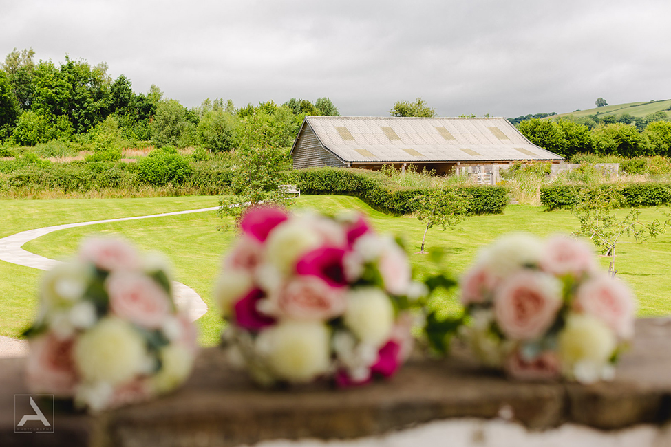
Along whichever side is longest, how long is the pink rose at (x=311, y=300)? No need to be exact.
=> 3 inches
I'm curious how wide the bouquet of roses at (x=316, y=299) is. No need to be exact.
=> 10 inches
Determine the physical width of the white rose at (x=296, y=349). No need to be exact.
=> 4 inches
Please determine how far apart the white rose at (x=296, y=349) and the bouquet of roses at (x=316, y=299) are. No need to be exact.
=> 3 inches
